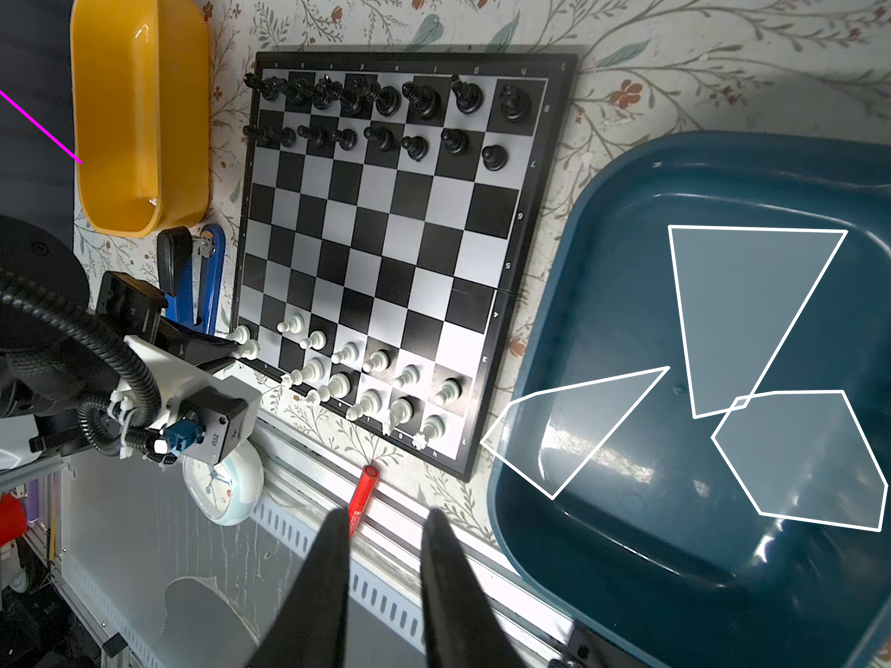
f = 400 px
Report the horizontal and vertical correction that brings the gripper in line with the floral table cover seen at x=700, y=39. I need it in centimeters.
right by 18 / up by 11
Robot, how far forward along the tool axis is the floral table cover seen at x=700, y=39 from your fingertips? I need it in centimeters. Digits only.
20
